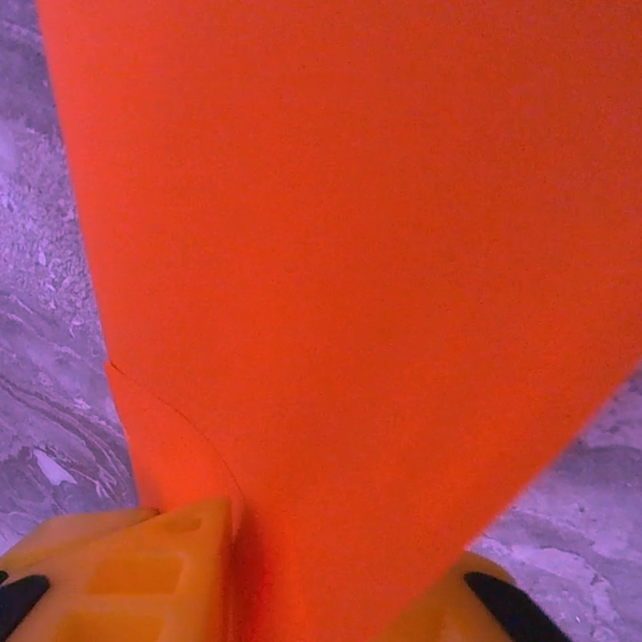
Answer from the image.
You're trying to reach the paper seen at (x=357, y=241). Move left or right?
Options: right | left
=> right
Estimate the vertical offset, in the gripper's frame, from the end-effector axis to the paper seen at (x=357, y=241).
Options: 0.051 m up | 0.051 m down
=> 0.051 m up
